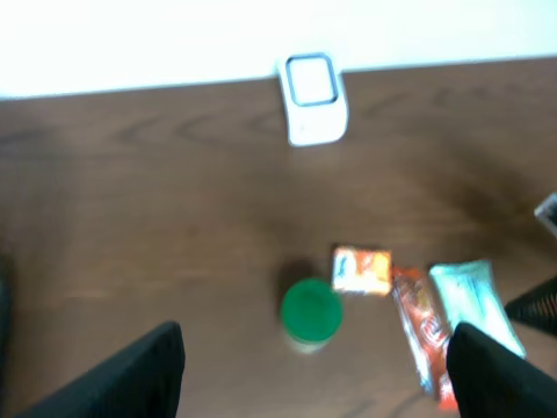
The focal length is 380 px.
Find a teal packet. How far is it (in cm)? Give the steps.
Location: (464, 283)
Opposite edges: (449, 323), (500, 302)
Apparent span = sqrt((500 - 449)**2 + (323 - 302)**2) = 55 px
Physical span ~ 7.2 cm
Distance from the camera = focal length * physical span / apparent span = 380 * 7.2 / 55 = 49.7 cm
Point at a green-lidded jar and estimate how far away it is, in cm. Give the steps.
Location: (312, 303)
Opposite edges: (296, 283), (326, 343)
Apparent span = sqrt((326 - 296)**2 + (343 - 283)**2) = 67 px
Physical span ~ 6.9 cm
Distance from the camera = focal length * physical span / apparent span = 380 * 6.9 / 67 = 39.1 cm
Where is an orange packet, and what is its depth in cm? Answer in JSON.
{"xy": [425, 329], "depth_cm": 46.7}
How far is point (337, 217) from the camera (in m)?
0.547
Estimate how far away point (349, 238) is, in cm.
53.4
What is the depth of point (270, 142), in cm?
59.8
